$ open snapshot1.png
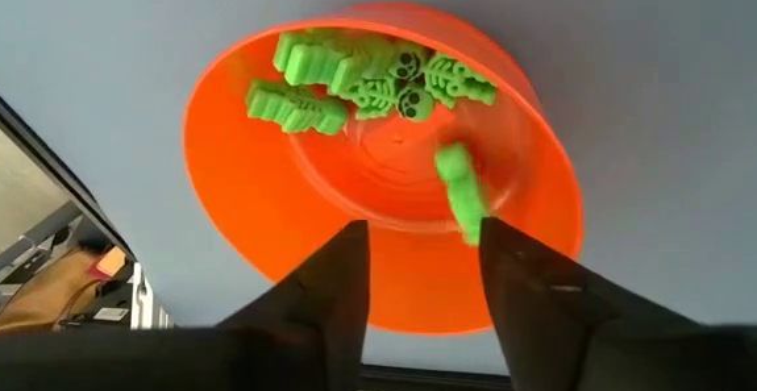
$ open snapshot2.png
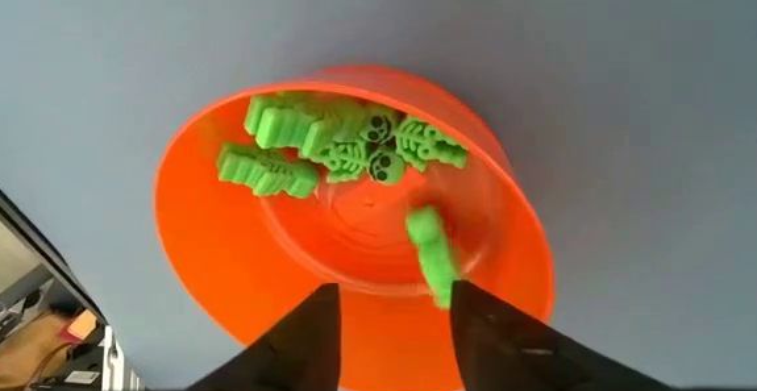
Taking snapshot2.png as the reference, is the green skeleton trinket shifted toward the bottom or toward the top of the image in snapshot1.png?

toward the top

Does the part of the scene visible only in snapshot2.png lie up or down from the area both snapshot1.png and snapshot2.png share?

up

